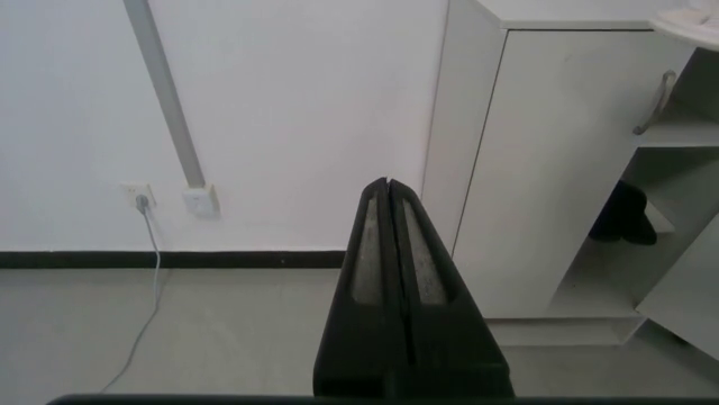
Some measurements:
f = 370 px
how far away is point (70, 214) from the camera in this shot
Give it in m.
Approximately 0.93 meters

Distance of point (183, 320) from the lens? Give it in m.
Approximately 0.93 meters

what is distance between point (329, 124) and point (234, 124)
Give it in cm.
Approximately 20 centimeters

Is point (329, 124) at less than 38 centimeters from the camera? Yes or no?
No

